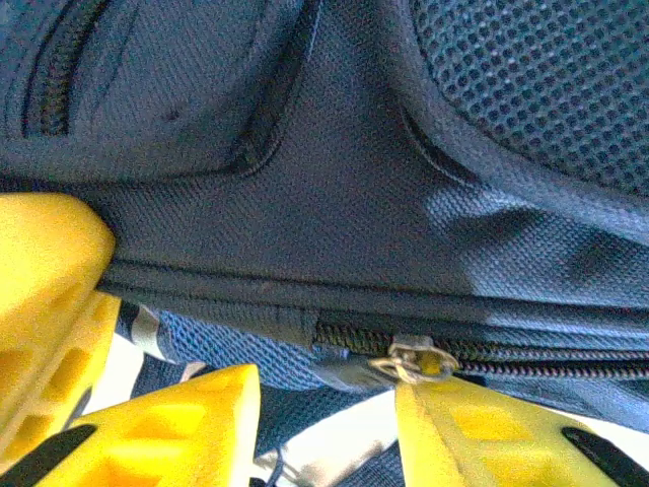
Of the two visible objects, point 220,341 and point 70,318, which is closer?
point 70,318

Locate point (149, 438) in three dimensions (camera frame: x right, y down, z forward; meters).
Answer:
(-0.027, 0.031, 0.061)

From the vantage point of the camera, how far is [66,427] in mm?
85

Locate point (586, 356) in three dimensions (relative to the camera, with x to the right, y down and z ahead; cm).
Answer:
(5.2, 2.2, 7.6)

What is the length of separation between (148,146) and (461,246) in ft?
0.22

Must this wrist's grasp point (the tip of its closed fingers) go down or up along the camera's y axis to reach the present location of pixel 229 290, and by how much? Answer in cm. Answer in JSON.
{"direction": "up", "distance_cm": 2.4}

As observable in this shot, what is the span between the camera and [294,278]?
82 mm

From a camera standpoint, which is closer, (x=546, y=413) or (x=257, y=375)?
(x=546, y=413)

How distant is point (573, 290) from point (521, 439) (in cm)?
3.0

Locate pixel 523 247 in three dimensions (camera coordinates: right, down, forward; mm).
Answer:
(40, 1, 77)

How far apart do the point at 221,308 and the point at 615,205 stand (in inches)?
3.01

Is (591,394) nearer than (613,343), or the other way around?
(613,343)

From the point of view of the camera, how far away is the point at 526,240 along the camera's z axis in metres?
0.08

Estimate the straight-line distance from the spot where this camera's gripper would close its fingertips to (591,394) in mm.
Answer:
71

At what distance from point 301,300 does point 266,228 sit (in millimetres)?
17

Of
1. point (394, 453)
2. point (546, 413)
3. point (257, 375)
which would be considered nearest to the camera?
point (546, 413)

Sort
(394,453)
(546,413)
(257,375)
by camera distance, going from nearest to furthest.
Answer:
1. (546,413)
2. (257,375)
3. (394,453)

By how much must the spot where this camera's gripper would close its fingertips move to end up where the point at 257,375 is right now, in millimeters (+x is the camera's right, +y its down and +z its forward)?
(-17, -2, 0)

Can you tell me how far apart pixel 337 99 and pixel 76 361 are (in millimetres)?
78

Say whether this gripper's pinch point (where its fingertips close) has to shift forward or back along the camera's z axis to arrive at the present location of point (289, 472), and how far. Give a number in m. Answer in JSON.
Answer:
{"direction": "forward", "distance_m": 0.137}

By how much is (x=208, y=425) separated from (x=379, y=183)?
0.06 m

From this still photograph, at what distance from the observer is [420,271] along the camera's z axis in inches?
3.09

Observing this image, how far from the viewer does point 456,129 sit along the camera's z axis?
0.07 m

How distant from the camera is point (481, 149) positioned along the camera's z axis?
0.07 meters

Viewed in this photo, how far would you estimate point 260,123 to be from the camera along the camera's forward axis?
0.09m

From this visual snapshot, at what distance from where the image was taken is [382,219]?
0.08m

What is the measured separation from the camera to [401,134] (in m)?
0.08
